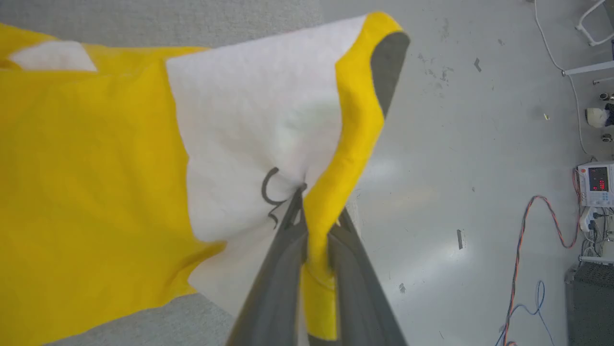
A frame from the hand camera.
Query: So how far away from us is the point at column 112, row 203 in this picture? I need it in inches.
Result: 4.7 inches
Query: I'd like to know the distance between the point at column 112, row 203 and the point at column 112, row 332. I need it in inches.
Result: 3.6 inches
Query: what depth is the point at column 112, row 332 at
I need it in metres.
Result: 0.143 metres
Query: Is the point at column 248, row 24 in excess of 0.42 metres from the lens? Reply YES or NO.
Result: NO
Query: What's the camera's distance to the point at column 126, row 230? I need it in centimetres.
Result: 12.4 centimetres
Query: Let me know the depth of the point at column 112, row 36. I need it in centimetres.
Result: 14.2 centimetres
